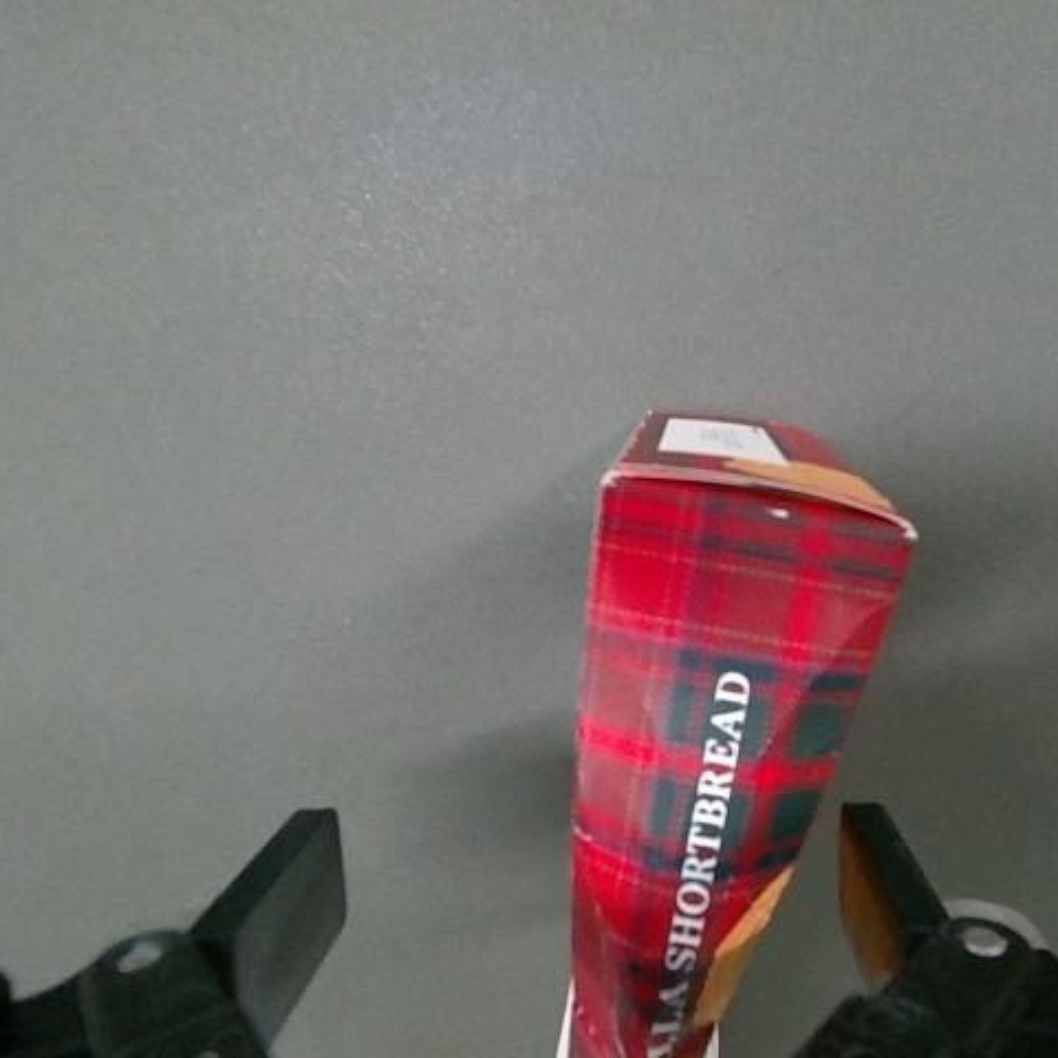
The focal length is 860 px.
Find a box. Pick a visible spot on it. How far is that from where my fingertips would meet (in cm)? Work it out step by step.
Where the fingertips would meet: pixel (584, 814), depth ~ 16.3 cm
Box: pixel (752, 560), depth ~ 11.1 cm
Ahead = object depth - fingertip depth = 11.1 - 16.3 = -5.2 cm
Right of the fingertips ~ 2.6 cm
Down from the fingertips ~ -5.0 cm
Distance = sqrt(ahead**2 + right**2 + down**2) = sqrt((-5.2)**2 + 2.6**2 + (-5.0)**2) = 7.7 cm
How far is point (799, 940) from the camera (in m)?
0.237
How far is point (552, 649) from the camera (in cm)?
22.0
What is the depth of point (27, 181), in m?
0.197
